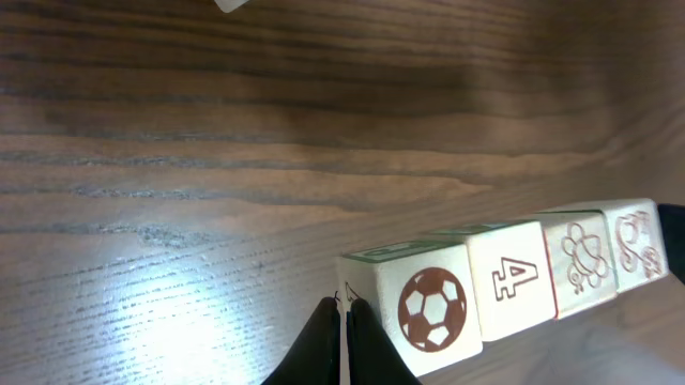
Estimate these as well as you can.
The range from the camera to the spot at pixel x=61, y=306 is 13 cm.
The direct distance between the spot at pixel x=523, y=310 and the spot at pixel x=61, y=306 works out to 17 cm.
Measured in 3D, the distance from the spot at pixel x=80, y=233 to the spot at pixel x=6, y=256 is 2 cm.
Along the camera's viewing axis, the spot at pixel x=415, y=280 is 9 cm out.
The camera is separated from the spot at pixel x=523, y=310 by 10 cm.
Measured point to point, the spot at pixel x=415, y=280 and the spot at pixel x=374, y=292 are 1 cm apart.
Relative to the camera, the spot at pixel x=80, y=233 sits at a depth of 13 cm.
